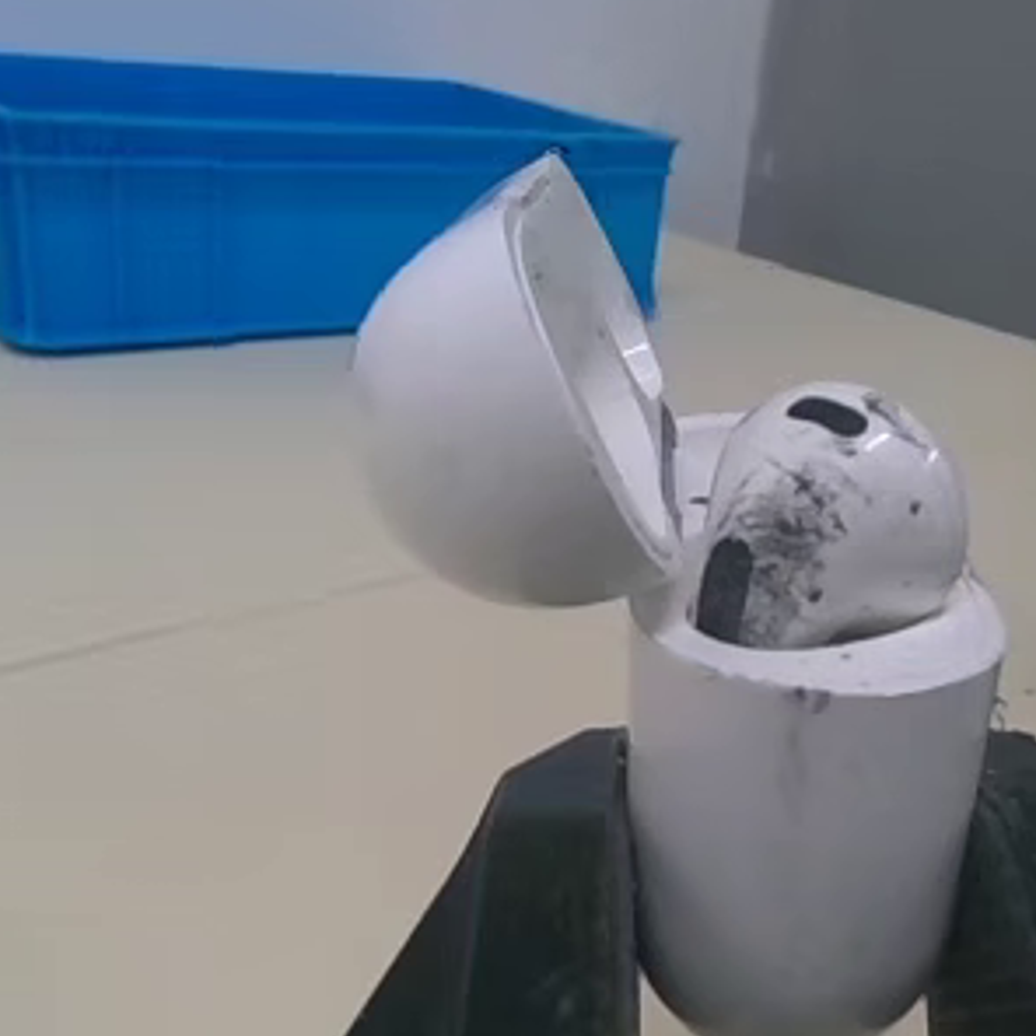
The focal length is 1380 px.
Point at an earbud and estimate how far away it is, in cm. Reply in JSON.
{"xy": [838, 498], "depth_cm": 7.2}
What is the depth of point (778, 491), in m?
0.072
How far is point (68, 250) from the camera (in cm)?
47.8
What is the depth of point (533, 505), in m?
0.070
